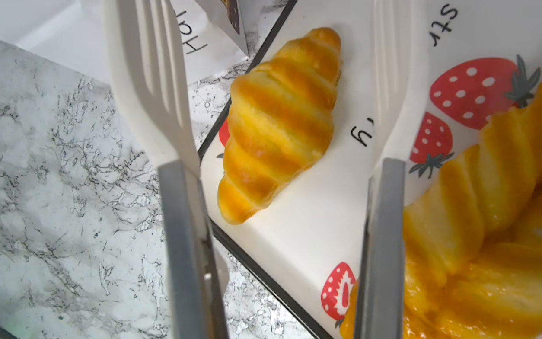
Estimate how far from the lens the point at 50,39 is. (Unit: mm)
It's about 202 mm away.
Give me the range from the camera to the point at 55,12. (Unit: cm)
The camera is 18.4 cm from the point at 55,12.
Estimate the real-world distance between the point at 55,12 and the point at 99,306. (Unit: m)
Straight line: 0.252 m.
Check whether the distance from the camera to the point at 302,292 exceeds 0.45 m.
nope
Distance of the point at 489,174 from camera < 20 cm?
yep
